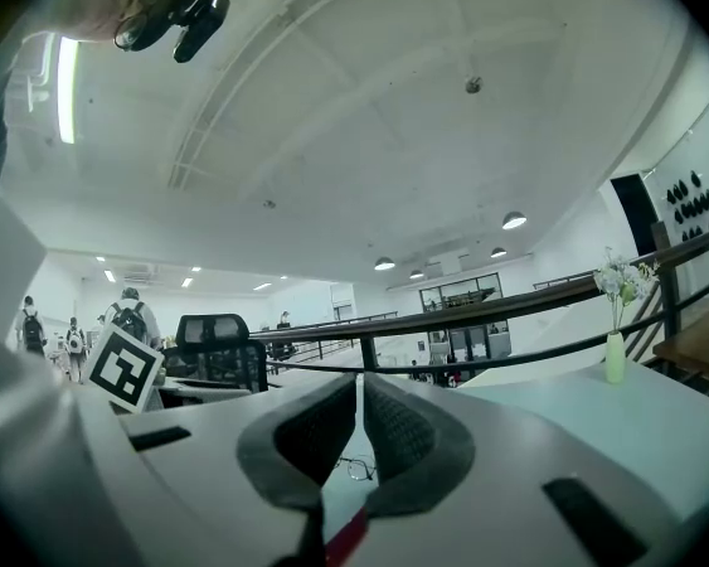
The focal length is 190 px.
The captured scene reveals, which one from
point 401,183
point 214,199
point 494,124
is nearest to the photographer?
point 494,124

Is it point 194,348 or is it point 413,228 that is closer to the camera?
point 194,348

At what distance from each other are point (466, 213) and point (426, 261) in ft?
6.665

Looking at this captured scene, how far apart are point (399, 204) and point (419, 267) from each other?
2626 millimetres

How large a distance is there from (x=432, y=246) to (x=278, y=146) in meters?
4.970

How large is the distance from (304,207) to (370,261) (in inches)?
113.31

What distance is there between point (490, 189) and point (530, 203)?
158.8 cm

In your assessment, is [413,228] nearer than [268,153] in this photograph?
No

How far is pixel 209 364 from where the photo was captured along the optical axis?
2.323ft

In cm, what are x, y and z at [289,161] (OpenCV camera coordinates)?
(-101.1, -185.5, 253.4)

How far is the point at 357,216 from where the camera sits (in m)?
4.028

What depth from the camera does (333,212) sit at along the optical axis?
3.826 meters

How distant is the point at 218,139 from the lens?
1834 mm

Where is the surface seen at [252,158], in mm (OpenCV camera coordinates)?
(-1515, -1840, 2310)

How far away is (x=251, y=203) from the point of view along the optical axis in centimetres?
311.0

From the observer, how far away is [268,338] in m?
1.243

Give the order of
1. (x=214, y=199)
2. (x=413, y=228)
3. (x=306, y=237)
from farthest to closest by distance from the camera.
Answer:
(x=413, y=228)
(x=306, y=237)
(x=214, y=199)

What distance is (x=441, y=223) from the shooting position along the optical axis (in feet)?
14.797

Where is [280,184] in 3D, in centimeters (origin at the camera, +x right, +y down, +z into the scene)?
(-127.7, -168.4, 291.6)

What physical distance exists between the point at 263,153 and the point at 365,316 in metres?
4.708

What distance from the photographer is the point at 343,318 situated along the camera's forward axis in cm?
545.4

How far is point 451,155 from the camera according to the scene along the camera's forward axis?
2625 millimetres
